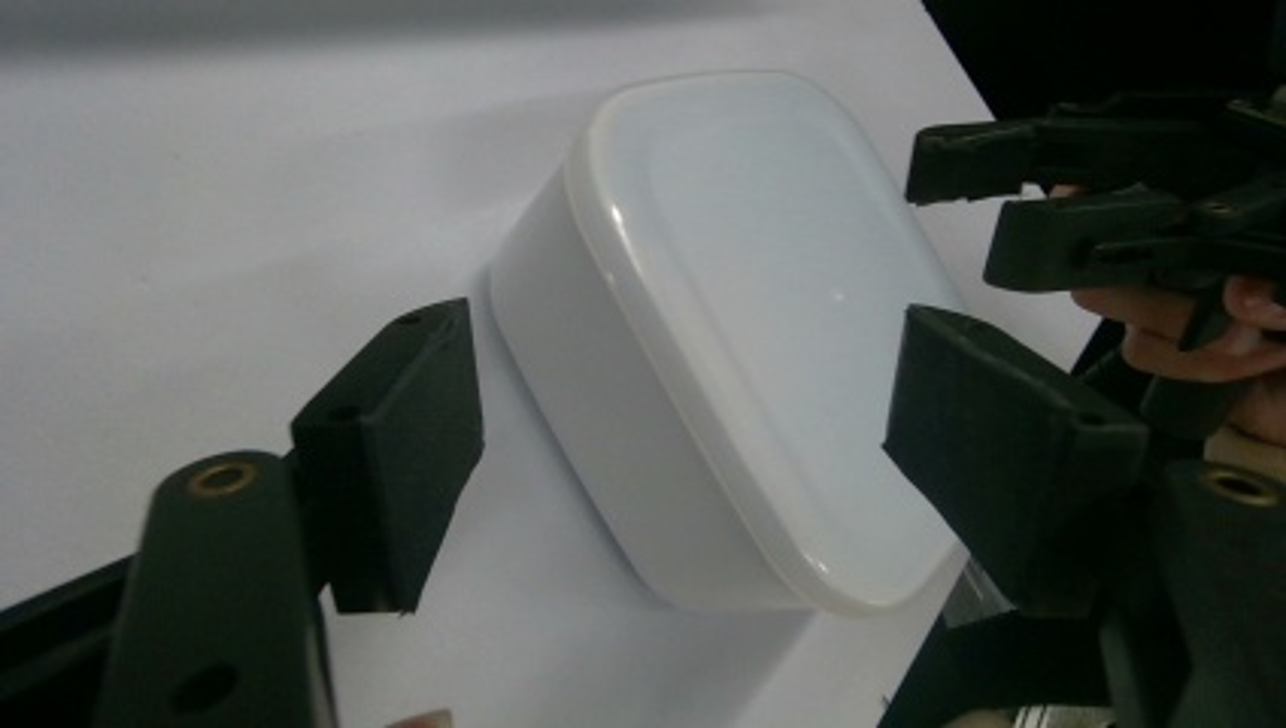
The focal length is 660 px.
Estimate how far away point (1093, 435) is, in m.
0.07
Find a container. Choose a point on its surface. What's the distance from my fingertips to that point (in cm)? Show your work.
Where the fingertips would meet: pixel (672, 335), depth ≈ 10.8 cm
Container: pixel (744, 338), depth ≈ 13.6 cm
Forward = object depth - fingertip depth = 13.6 - 10.8 = 2.8 cm
Right of the fingertips ≈ 1.6 cm
Down from the fingertips ≈ -0.1 cm
Straight-line distance = √(forward² + right² + down²) = √(2.8² + 1.6² + (-0.1)²) = 3.2 cm
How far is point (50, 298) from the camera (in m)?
0.12
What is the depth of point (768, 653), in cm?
19.2
